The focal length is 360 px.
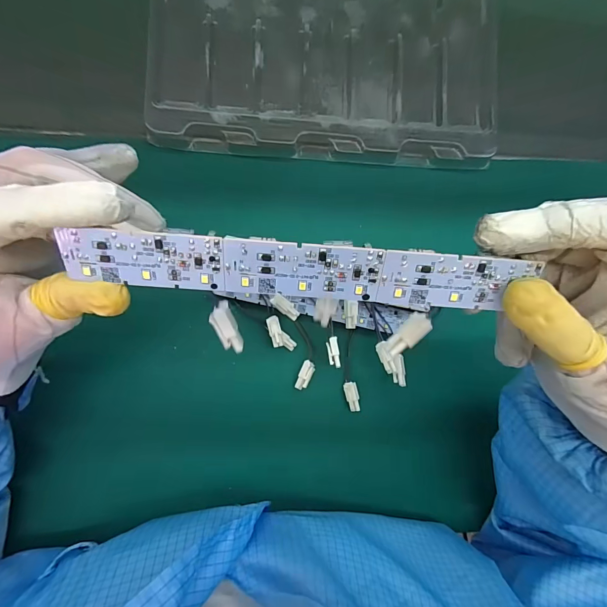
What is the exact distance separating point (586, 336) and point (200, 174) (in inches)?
14.15

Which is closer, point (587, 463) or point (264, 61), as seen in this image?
point (587, 463)

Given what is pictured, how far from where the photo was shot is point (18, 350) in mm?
158

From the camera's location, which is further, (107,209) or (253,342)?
(253,342)

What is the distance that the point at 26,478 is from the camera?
292mm

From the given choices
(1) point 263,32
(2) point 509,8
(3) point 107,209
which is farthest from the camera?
(2) point 509,8

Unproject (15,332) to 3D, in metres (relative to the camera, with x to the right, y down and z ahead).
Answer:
(-0.122, 0.012, 0.151)

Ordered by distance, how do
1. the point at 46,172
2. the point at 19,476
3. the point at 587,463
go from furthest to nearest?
the point at 19,476
the point at 587,463
the point at 46,172

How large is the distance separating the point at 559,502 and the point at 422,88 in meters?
0.351

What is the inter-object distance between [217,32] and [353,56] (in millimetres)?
126

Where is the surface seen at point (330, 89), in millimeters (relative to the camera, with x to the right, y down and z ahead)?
(25, -200, 332)

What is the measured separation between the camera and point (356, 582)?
210 mm

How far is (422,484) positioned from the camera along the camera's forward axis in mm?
335

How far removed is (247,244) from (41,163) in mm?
102

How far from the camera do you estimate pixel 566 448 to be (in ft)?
0.657

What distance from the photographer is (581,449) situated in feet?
0.645

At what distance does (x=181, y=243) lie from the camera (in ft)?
0.455

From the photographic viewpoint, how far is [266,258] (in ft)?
0.464

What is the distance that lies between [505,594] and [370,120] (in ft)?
1.233

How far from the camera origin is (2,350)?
0.158m

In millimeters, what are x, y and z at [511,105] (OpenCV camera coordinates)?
(498, -476, 853)

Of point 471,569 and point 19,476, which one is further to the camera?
point 19,476

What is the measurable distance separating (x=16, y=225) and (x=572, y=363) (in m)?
0.213
